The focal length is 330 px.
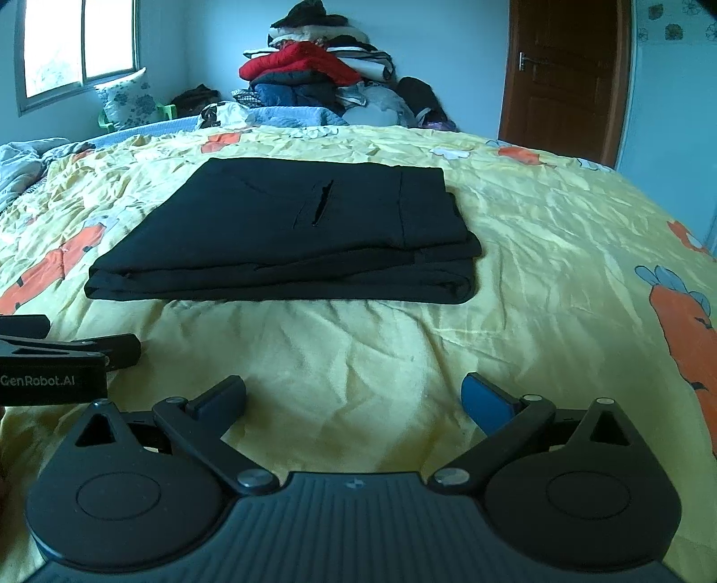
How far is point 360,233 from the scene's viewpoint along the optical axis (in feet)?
0.686

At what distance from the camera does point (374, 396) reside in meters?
0.145

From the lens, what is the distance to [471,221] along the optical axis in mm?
280

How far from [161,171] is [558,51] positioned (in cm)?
255.0

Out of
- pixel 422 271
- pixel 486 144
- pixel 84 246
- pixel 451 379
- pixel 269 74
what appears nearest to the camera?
pixel 451 379

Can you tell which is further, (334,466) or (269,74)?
(269,74)

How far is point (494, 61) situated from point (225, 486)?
103.41 inches

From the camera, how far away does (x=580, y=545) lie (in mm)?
33

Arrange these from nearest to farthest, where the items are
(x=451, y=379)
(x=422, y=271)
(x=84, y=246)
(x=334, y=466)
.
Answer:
(x=334, y=466), (x=451, y=379), (x=422, y=271), (x=84, y=246)

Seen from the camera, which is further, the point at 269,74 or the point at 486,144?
the point at 269,74

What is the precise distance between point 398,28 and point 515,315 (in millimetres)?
2502

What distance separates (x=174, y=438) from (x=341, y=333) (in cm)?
11.7

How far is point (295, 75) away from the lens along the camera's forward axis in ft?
4.873

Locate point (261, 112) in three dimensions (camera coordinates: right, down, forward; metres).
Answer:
(-0.316, -0.632, 0.959)

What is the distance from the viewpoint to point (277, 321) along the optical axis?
185mm

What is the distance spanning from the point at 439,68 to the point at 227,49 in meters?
1.694

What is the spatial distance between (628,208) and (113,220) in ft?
2.183

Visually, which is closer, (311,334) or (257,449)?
(257,449)

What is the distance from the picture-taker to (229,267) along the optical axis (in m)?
0.197

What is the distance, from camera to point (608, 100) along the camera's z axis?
5.213 ft

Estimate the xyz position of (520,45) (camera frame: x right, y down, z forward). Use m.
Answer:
(1.126, -1.771, 1.595)

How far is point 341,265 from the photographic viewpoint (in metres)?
0.200

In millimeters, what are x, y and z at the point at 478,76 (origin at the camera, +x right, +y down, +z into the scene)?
(863, -1597, 1863)
